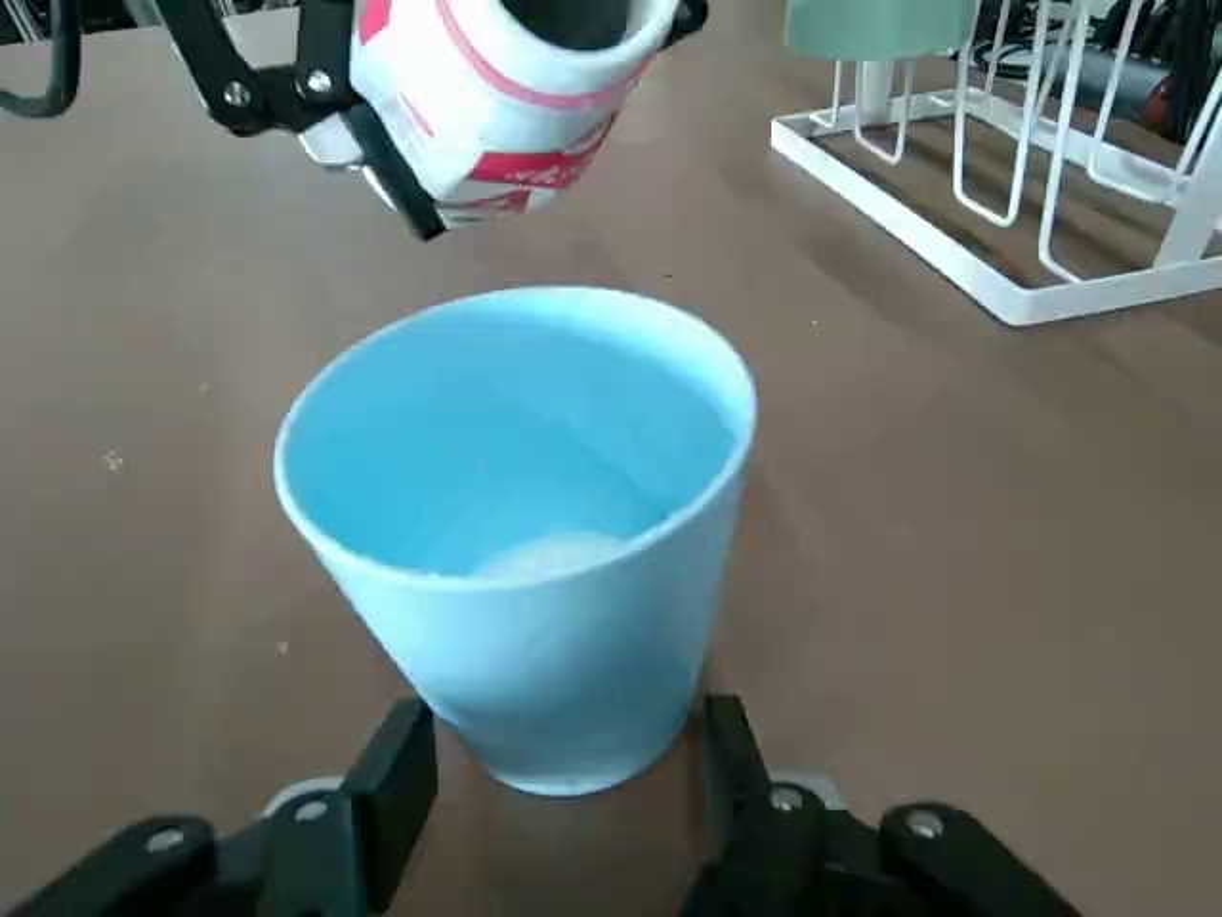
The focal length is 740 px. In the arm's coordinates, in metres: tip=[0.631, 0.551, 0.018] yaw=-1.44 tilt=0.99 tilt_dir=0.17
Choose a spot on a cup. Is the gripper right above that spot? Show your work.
Cup: at (518, 554)
Spot straight below the gripper: (578, 747)
Offset right in the image ~ -0.013 m
Offset up in the image ~ 0.037 m
Image right, in the arm's axes = (cos(yaw), sin(yaw)) = (cos(-1.44), sin(-1.44)) = (0.130, -0.991)
Image up, in the arm's axes = (-sin(yaw), cos(yaw)) = (0.991, 0.130)
Move = offset right * image right + offset up * image up = -0.013 * (0.130, -0.991) + 0.037 * (0.991, 0.130) = (0.035, 0.018) m
Target = tip + move = (0.631, 0.551) + (0.035, 0.018) = (0.666, 0.569) m
Length of the move = sqrt(0.035**2 + 0.018**2) = 0.039 m
Lined up (within 0.02 m)? 0.039 >= 0.02, so no
